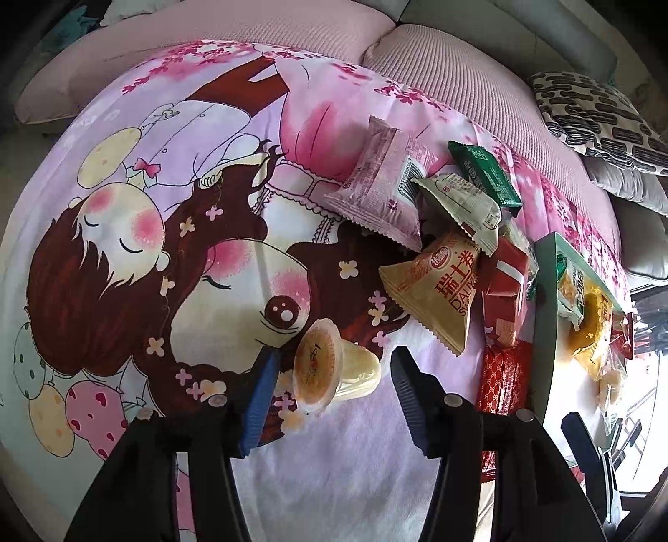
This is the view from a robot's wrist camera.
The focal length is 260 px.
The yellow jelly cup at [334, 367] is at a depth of 106 millimetres.
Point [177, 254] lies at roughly 137 millimetres from the camera.
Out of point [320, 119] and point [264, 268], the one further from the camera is point [320, 119].
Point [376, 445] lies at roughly 134 millimetres from the camera.
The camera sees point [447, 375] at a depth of 154 millimetres.
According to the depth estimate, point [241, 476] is 113 millimetres from the camera.
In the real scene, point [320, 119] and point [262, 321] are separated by 163 millimetres, point to point.
